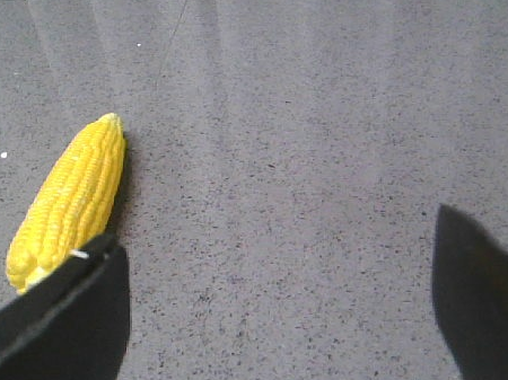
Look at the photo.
**Question:** From fingertips to the corn, what's the distance?
[A] 0.144m [B] 0.040m [C] 0.274m [D] 0.076m
**Answer:** C

